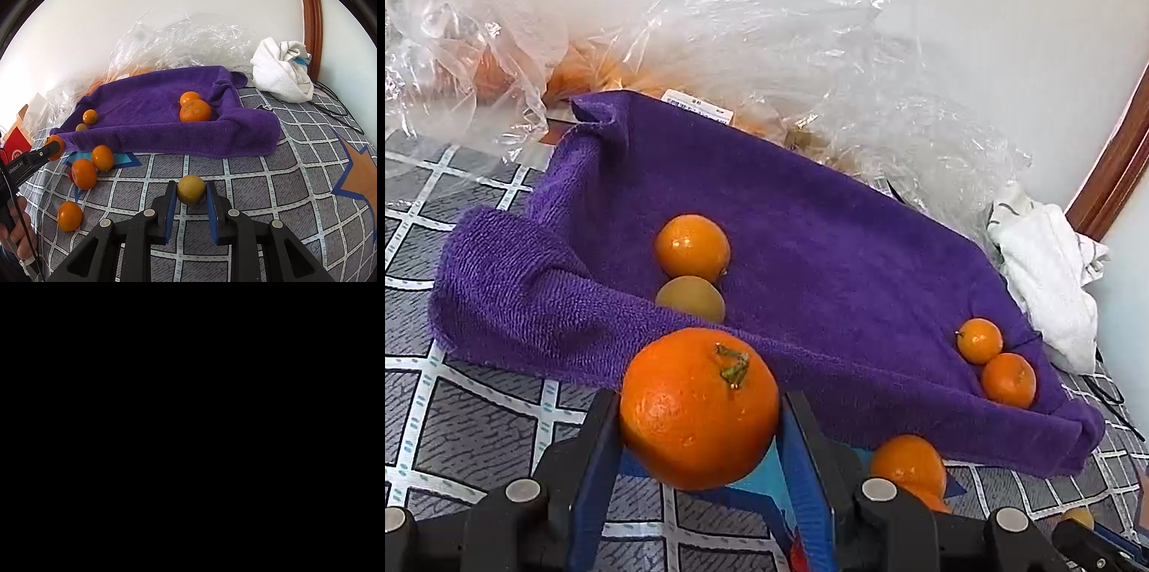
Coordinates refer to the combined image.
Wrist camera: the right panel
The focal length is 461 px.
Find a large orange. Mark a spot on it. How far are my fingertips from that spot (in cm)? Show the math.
Where the fingertips would meet: at (699, 405), depth ~ 13.1 cm
Large orange: at (699, 408), depth ~ 9.6 cm
Ahead = object depth - fingertip depth = 9.6 - 13.1 = -3.5 cm
Right of the fingertips ~ 0.0 cm
Down from the fingertips ~ -0.9 cm
Distance = sqrt(ahead**2 + right**2 + down**2) = sqrt((-3.5)**2 + 0.0**2 + (-0.9)**2) = 3.6 cm
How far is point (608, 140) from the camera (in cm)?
22.6
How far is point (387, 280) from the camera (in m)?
0.155
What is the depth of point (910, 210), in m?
0.350
